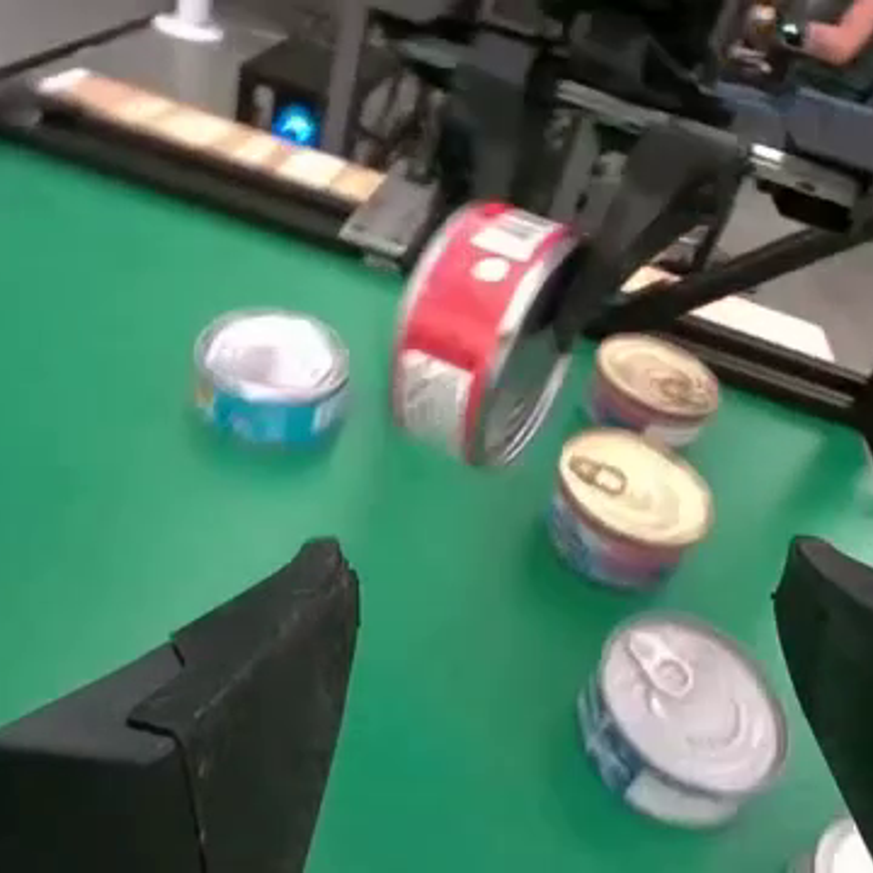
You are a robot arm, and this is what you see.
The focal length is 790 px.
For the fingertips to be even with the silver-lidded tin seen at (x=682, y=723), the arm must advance 16.8 cm.
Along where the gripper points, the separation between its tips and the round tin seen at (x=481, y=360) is 11.6 cm.
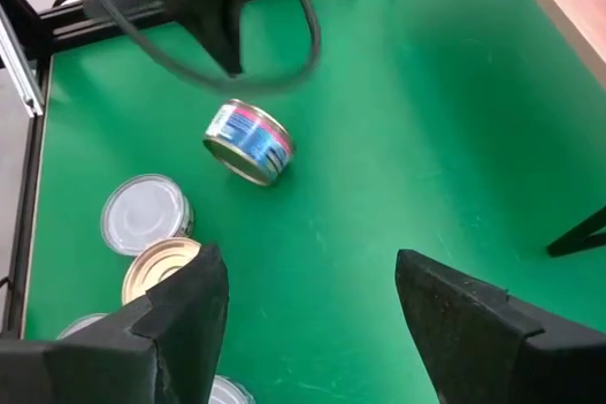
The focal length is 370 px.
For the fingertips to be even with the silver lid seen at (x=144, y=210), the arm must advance 24.3 cm.
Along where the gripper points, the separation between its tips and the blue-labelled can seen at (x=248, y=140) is 23.2 cm.
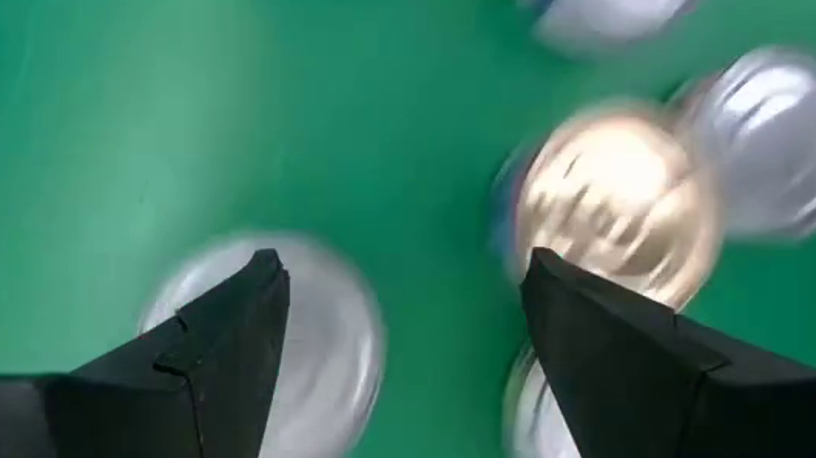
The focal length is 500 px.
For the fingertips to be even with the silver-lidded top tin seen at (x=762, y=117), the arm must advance 13.0 cm.
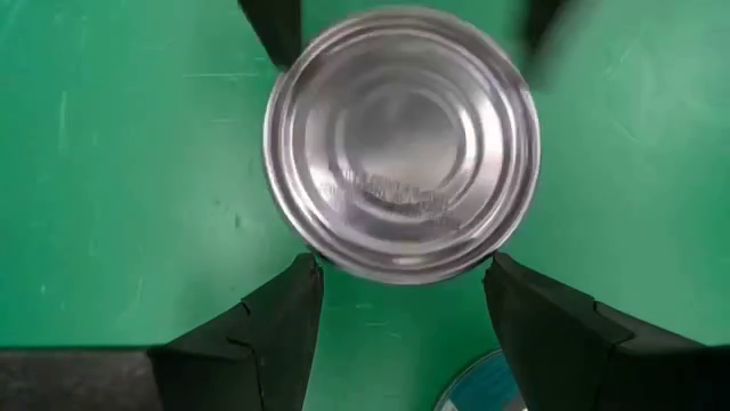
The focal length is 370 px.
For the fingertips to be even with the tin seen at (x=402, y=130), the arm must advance 2.6 cm.
